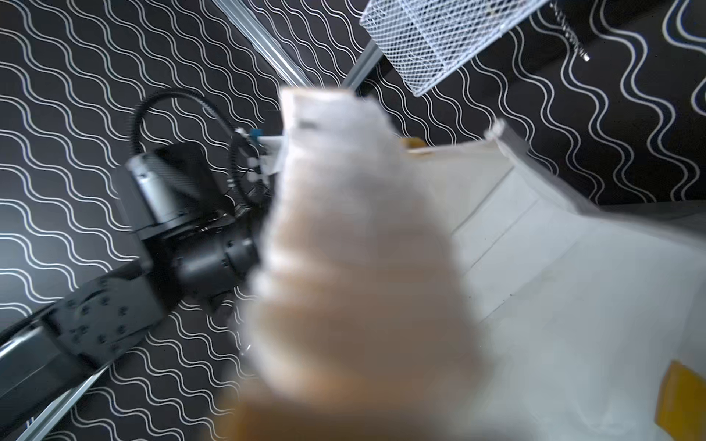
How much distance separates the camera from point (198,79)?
569 millimeters.
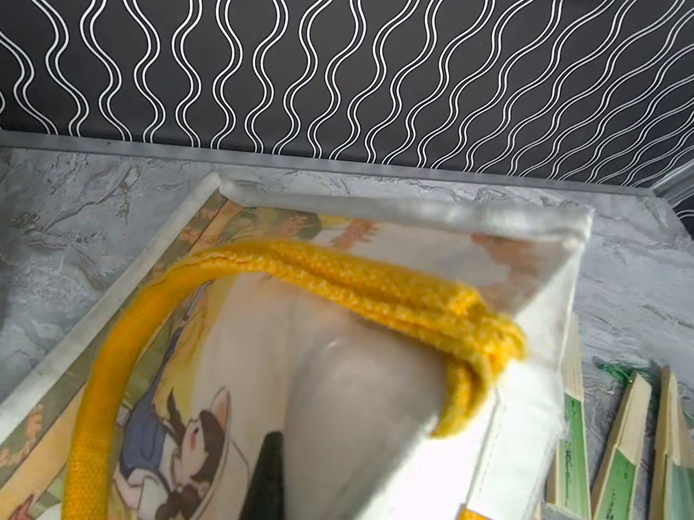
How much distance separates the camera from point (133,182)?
355 millimeters.
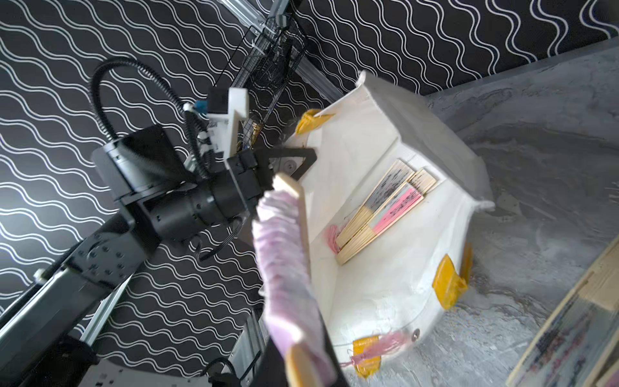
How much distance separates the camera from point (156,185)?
228 millimeters.
